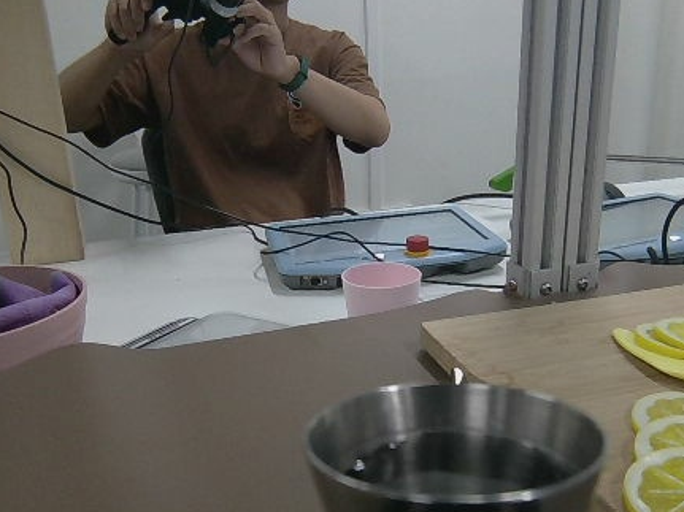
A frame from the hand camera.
checking depth order, the spot at pixel (327, 270) or the spot at pixel (392, 368) nearer the camera?
The spot at pixel (392, 368)
In the actual world, the spot at pixel (318, 382) is how far from the spot at pixel (113, 431)? In meters, please.
~0.118 m
Find which of the spot at pixel (230, 232) and the spot at pixel (546, 313) lies farther from the camera.
The spot at pixel (230, 232)
Could you estimate how much farther the spot at pixel (237, 262) is from the camera than the spot at pixel (318, 382)? In meters, please.
~0.586 m
Can you estimate how far the spot at pixel (237, 262) is from the spot at pixel (392, 368)? In meters, please.
~0.601 m
